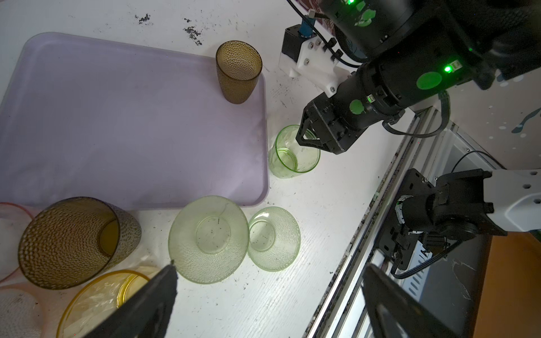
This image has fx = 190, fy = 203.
Prompt: How far is pixel (48, 142) from where the picture was taken? Tell me briefly.
Response: In camera coordinates, pixel (48, 142) has a depth of 27.4 cm.

Prompt: How far is pixel (131, 89) from where the picture was taken? Tell me briefly.
Response: In camera coordinates, pixel (131, 89) has a depth of 32.6 cm.

Prompt: How far is pixel (423, 228) from where the picture was taken? Tell me briefly.
Response: In camera coordinates, pixel (423, 228) has a depth of 34.3 cm.

